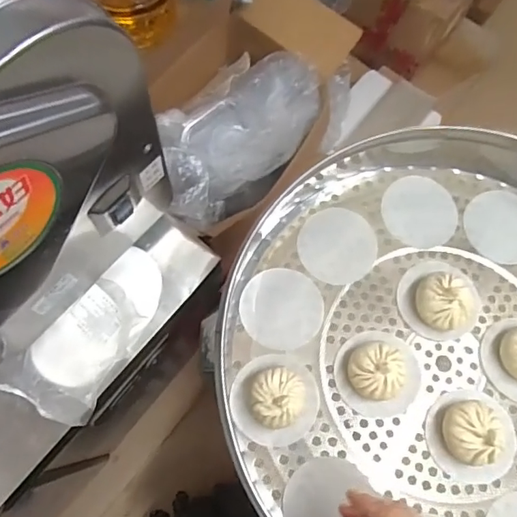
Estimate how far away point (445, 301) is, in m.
0.547
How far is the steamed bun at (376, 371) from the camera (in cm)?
54.7
